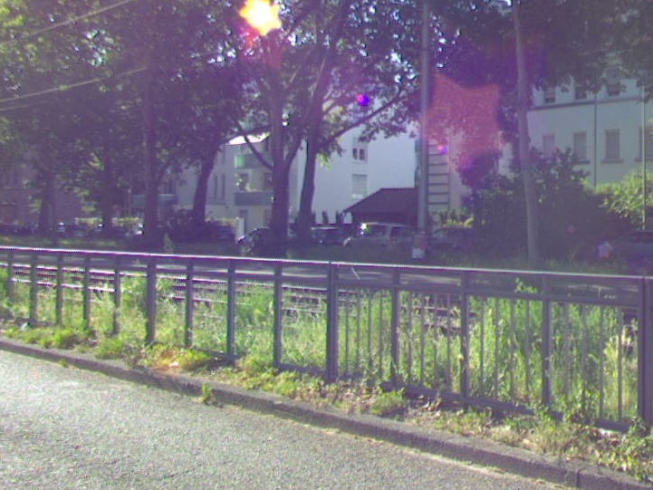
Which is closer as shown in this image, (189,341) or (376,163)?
(189,341)

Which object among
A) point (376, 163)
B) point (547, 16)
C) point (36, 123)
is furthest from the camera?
point (376, 163)

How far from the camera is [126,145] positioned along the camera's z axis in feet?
181

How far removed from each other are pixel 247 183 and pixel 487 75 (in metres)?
43.2

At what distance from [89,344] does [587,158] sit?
42419mm

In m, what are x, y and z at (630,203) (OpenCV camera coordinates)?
(14.66, -1.91, 41.88)

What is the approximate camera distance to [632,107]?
46.2m

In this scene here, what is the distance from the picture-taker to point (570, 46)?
32535 mm

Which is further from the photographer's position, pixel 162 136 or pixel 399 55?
pixel 162 136

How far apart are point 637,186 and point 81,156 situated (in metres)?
35.4

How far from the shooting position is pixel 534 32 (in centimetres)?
3010

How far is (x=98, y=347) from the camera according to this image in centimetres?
948

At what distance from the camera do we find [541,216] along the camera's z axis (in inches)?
1140

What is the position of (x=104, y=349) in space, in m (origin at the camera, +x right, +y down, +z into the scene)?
(-2.02, 0.95, 9.32)

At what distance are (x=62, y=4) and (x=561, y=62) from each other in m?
21.0

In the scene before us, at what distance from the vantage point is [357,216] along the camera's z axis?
6534cm

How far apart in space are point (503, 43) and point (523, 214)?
6922 mm

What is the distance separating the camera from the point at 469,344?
11532mm

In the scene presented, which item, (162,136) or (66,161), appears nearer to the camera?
(162,136)

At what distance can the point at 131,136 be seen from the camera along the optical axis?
4971cm

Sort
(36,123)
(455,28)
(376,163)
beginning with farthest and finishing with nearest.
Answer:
1. (376,163)
2. (36,123)
3. (455,28)

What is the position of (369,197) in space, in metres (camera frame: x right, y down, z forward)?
(3.79, -3.76, 75.02)

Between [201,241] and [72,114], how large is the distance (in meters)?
11.8
